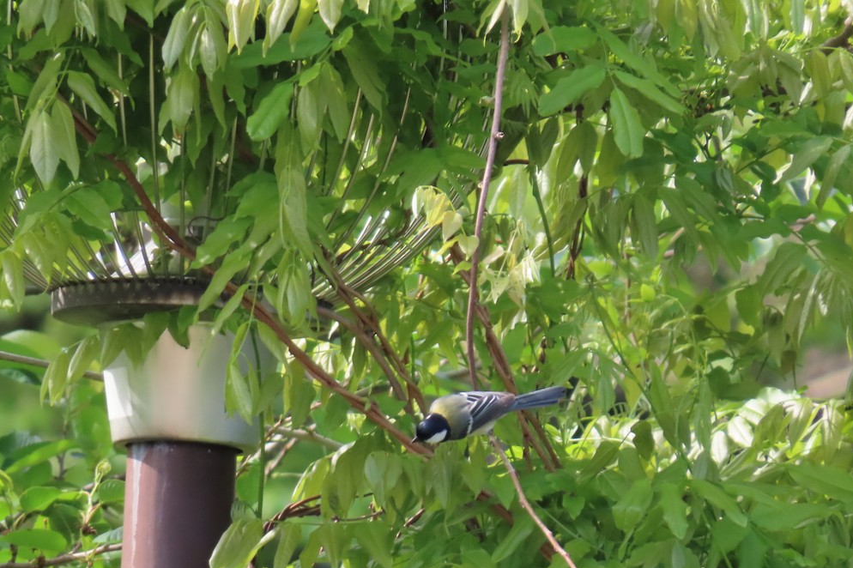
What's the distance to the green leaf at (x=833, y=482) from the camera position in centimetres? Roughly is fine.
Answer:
Close to 174cm.
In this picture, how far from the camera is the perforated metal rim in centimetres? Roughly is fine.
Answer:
About 173cm from the camera.
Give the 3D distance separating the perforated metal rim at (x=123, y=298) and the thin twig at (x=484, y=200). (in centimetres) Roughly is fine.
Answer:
That's roughly 37cm.
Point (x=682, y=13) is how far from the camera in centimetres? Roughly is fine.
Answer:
168cm.
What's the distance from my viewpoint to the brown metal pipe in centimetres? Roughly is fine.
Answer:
Around 178cm.
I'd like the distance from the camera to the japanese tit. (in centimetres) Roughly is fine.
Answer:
Close to 178cm.
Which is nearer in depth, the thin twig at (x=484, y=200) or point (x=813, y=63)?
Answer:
Should be the thin twig at (x=484, y=200).
